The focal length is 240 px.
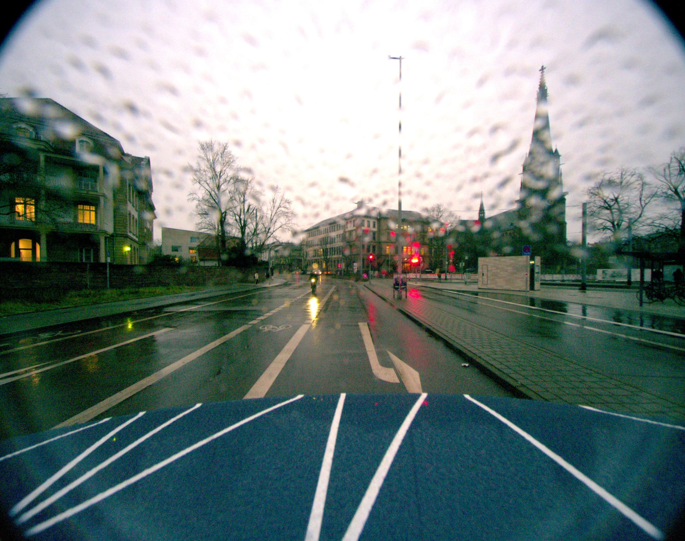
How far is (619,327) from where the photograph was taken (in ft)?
24.1

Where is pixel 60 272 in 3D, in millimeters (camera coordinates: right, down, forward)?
(-23109, -86, 19619)

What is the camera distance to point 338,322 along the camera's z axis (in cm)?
796

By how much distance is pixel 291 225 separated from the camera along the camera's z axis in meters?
37.8

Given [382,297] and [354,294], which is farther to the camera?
[354,294]

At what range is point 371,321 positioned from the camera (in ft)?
26.2

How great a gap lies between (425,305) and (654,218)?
1966 inches

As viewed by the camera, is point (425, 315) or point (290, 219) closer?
point (425, 315)

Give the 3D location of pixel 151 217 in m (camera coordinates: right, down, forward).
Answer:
(-41.44, -12.08, 51.73)

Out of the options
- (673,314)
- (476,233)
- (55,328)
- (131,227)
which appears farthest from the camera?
(476,233)

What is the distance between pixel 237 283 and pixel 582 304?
33251 mm

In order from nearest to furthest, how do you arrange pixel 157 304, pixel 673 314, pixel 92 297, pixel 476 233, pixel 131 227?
pixel 673 314 → pixel 157 304 → pixel 92 297 → pixel 131 227 → pixel 476 233

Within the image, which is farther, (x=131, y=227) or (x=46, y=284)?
(x=131, y=227)

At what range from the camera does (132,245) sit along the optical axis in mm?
34657

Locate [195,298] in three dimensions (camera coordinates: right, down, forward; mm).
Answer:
(-9505, 1607, 15402)

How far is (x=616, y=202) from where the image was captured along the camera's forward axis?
4291cm

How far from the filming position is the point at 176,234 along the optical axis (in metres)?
76.9

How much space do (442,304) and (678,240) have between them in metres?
51.0

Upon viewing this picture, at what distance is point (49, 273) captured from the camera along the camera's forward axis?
19265mm

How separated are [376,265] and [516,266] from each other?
198ft

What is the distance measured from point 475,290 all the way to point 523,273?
3.59 m

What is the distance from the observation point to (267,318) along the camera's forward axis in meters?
9.06

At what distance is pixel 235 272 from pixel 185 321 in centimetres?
2481
